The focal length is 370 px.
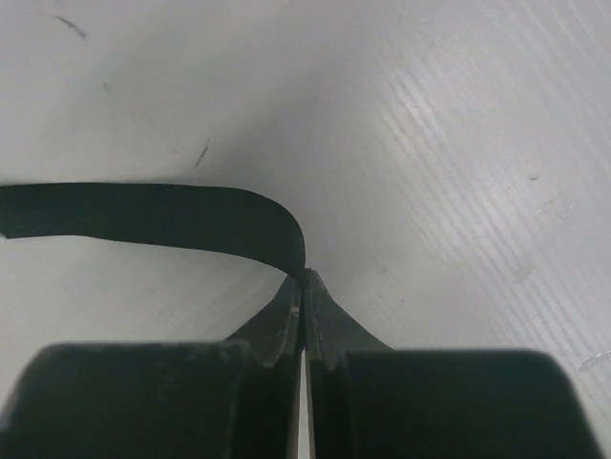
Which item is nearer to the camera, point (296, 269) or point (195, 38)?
point (195, 38)

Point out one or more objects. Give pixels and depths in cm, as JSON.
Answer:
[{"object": "ribbon", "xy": [153, 218], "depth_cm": 16.4}]

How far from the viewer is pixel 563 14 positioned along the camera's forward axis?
12.7cm

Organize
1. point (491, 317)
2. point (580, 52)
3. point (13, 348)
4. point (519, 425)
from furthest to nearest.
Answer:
point (13, 348) > point (491, 317) > point (580, 52) > point (519, 425)

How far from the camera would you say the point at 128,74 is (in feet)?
0.481

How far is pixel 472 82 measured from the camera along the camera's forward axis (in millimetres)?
136

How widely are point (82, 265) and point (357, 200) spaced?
0.133 m

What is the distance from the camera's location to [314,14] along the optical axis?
0.439ft

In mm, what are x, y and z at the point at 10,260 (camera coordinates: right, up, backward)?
(-145, -13, -180)

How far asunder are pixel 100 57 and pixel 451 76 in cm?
13.5

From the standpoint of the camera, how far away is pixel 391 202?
0.153 meters

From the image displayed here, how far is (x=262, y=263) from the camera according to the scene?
6.53 inches

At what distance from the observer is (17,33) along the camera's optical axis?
14.6 centimetres

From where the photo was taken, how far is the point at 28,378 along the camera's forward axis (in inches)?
1.28

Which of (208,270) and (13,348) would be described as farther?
(13,348)

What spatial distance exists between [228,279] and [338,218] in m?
0.058

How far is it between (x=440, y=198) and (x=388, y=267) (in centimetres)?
3.6

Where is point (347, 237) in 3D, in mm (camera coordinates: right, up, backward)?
(18, -1, -159)
